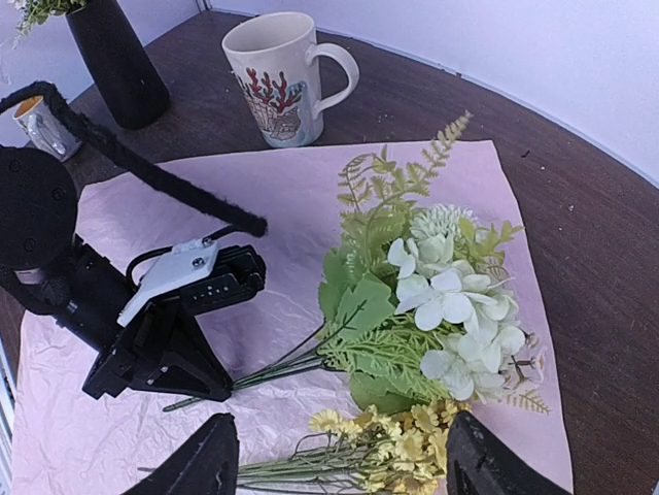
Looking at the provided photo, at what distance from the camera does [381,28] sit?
0.49 m

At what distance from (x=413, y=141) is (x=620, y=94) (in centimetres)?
28.4

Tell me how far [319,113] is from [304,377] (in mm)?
269

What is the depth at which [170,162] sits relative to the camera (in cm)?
40.7

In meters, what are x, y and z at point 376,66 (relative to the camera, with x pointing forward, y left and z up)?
(0.468, -0.061, 0.264)

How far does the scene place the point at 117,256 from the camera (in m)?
0.34

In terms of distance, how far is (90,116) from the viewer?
20.37 inches

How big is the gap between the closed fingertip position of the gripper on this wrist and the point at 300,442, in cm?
17.6

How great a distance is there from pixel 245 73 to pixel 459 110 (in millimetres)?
266

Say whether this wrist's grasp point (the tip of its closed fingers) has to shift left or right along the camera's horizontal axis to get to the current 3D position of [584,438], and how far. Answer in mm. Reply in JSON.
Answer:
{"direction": "right", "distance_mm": 205}

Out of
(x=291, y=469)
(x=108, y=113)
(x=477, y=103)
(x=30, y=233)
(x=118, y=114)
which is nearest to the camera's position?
(x=30, y=233)

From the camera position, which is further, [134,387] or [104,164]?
[104,164]

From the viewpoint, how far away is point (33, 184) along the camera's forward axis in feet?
0.39

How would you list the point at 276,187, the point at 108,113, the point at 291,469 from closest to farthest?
the point at 291,469 → the point at 276,187 → the point at 108,113

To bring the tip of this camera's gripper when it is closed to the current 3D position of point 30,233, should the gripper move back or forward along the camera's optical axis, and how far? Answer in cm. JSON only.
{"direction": "forward", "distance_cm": 2.2}

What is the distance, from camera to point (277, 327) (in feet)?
0.95

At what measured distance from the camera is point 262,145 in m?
0.40

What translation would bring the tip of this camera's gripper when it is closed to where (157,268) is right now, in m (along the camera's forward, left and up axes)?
(0.106, 0.112, 0.040)

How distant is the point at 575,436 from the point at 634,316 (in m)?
0.14

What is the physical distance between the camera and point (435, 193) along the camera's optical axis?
341 mm

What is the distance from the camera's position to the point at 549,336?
25.5 centimetres

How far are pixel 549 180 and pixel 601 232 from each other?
0.08m

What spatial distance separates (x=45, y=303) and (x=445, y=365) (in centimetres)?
24.2

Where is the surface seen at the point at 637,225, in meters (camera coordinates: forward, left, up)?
(0.296, -0.349, 0.023)

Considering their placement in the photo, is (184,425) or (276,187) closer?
(184,425)

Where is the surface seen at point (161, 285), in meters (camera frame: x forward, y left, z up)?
(0.182, 0.099, -0.023)

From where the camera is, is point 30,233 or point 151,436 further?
point 151,436
